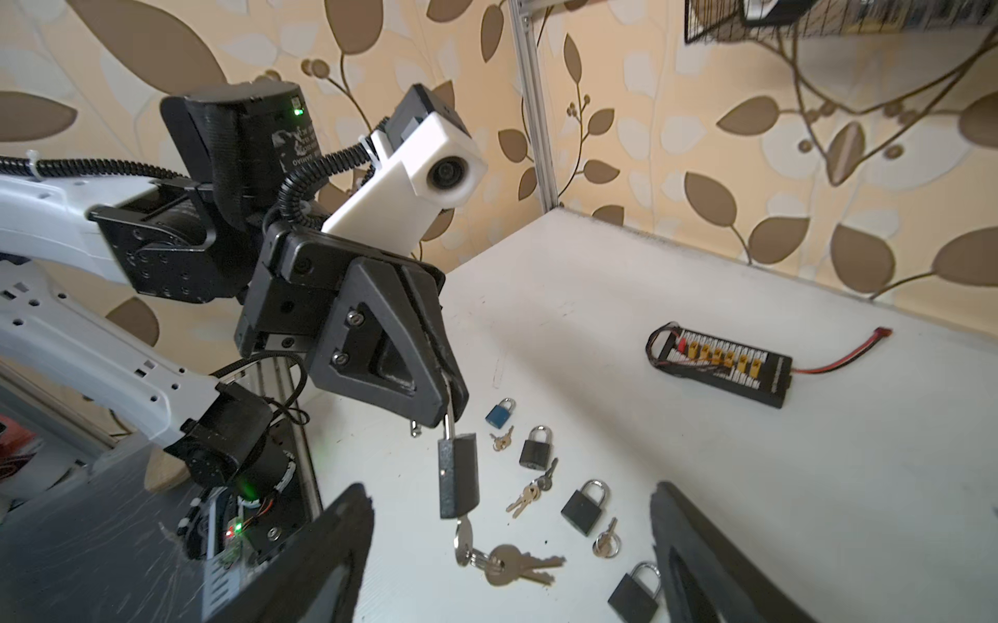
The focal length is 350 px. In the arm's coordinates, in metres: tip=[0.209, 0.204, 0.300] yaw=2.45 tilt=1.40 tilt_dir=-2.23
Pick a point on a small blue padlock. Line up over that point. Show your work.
Small blue padlock: pixel (499, 413)
Going straight down, the gripper lands: below the picture
Error right in the picture ≈ -0.074 m
Error up in the picture ≈ 0.252 m
Picture right, in the arm's axes = (cos(yaw), sin(yaw)) = (cos(2.45), sin(2.45)) = (-0.770, 0.638)
Picture up, in the arm's axes = (-sin(yaw), cos(yaw)) = (-0.638, -0.770)
Move = error right · picture right + error up · picture up = -0.074 · (-0.770, 0.638) + 0.252 · (-0.638, -0.770) = (-0.104, -0.241) m
Goal = tip + move = (0.209, 0.204) + (-0.104, -0.241) = (0.105, -0.037) m
Distance to move = √((-0.104)² + (-0.241)²) = 0.262 m
Already lined up (within 0.02 m)? 0.262 ≥ 0.02, so no
